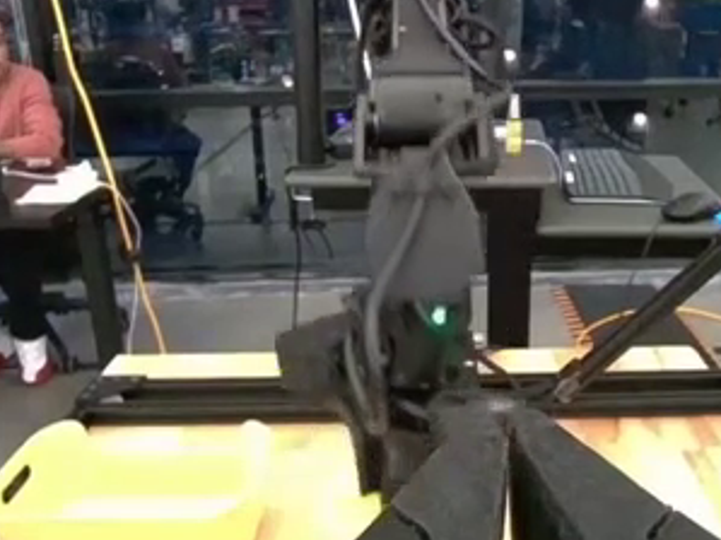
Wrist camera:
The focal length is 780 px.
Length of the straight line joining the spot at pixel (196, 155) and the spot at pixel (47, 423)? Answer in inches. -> That's roughly 56.4 in.
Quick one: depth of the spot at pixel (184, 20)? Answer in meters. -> Looks like 3.458 m.
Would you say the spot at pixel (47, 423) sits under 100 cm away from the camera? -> No
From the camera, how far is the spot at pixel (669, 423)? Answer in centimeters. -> Somewhere near 79.7 cm.
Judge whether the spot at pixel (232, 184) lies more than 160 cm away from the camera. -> Yes
